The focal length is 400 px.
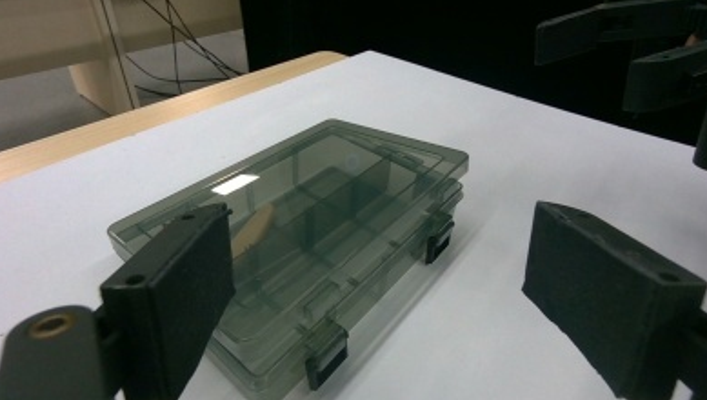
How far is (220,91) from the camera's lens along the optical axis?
0.53m

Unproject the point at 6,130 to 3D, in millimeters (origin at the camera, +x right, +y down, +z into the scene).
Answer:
(-1373, -277, 1528)

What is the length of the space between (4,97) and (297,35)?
1.49 metres

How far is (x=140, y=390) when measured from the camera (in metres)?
0.07

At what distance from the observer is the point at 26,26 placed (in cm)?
117.8

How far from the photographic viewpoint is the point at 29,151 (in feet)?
1.28

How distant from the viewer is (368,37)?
1.09 m

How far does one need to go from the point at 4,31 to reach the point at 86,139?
114.7cm

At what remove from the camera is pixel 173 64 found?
2.00 m

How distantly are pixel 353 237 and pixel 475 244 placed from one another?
0.09 metres

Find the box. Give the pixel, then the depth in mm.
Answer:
(309, 224), 266 mm

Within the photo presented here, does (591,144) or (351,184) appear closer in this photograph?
(351,184)

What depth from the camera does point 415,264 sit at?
0.921ft

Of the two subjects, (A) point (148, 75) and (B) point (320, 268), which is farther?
(A) point (148, 75)

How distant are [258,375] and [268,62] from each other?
132.6 cm

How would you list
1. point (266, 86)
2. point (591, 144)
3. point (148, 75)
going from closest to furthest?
1. point (591, 144)
2. point (266, 86)
3. point (148, 75)

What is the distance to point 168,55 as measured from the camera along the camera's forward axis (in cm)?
210.5

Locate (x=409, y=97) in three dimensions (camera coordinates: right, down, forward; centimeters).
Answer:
(7.4, -13.5, 51.9)
